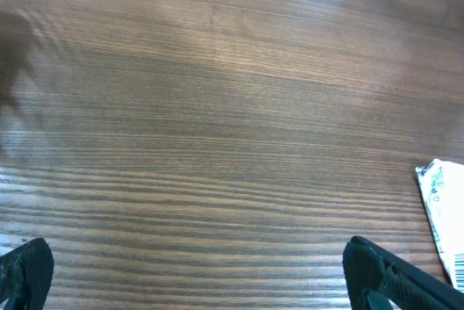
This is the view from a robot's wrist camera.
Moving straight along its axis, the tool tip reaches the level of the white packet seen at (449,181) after 137 millimeters.
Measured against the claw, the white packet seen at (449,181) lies right.
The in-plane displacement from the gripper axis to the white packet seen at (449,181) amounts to 215 millimeters to the right and 57 millimeters down.
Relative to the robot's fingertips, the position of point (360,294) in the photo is lower.
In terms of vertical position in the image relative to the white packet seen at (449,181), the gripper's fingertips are further down.
